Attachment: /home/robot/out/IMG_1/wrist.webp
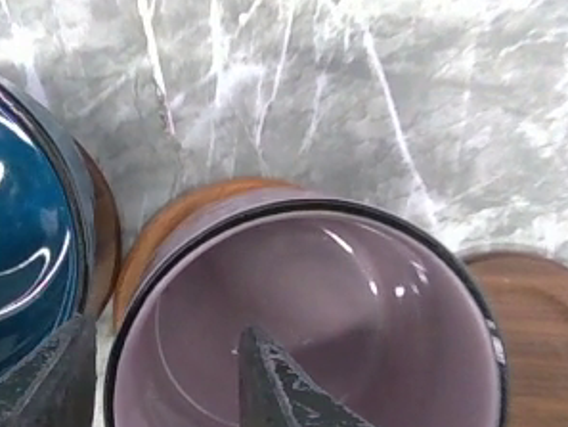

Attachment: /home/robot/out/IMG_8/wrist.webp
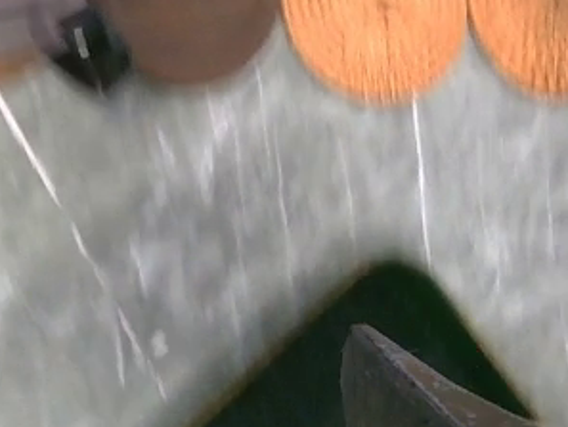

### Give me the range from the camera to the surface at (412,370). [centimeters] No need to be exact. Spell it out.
Twelve centimetres

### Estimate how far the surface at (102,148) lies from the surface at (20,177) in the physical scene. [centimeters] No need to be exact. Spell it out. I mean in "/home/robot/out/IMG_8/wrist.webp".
Four centimetres

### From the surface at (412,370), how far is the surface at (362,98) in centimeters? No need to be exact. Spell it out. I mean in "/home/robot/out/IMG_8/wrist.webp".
Twenty-six centimetres

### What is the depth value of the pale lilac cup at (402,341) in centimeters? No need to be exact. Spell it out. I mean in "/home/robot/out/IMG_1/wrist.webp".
Twenty-two centimetres

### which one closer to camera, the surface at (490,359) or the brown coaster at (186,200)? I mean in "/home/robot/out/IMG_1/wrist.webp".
The surface at (490,359)

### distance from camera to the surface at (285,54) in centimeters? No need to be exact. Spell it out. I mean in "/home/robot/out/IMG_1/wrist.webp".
Twenty-five centimetres

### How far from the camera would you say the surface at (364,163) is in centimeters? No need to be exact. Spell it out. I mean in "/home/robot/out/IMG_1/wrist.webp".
Twenty-six centimetres

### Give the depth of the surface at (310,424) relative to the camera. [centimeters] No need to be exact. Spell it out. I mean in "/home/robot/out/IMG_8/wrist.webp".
Thirty-four centimetres

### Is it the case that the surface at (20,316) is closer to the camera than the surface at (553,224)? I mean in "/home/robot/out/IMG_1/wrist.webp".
Yes

